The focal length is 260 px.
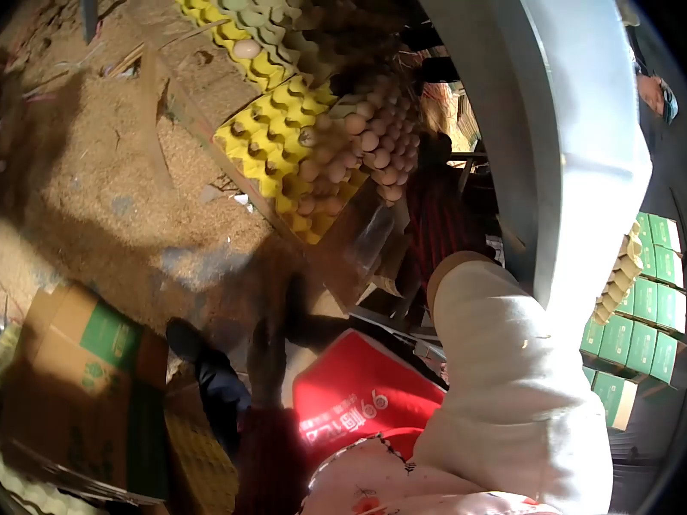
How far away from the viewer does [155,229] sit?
589 millimetres

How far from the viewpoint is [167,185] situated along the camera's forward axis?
58.9cm

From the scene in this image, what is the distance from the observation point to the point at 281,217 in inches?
19.19

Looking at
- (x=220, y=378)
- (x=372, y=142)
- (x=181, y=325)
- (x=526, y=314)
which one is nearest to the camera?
(x=526, y=314)

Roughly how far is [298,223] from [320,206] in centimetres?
5.9

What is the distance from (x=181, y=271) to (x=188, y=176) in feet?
0.91

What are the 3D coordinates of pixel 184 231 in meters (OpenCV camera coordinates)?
(-0.449, -0.077, 0.649)

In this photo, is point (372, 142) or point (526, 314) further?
point (372, 142)

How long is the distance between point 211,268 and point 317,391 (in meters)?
0.48

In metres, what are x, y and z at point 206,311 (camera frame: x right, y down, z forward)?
(-0.428, 0.169, 0.736)

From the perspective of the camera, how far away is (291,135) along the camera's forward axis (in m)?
0.45

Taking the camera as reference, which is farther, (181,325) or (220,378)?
(181,325)

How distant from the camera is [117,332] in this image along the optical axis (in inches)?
18.65

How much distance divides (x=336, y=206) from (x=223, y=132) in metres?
0.27

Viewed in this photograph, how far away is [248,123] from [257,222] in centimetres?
42.5

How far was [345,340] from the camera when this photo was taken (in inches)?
21.17

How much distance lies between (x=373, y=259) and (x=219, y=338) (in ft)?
1.80

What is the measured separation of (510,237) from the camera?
0.21 metres

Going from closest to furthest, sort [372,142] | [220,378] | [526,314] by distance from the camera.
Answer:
[526,314] → [372,142] → [220,378]

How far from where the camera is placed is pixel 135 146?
49.0 centimetres

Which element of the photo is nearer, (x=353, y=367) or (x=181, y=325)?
(x=353, y=367)

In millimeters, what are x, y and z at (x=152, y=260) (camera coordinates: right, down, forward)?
(-529, 5, 592)

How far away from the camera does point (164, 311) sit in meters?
0.63
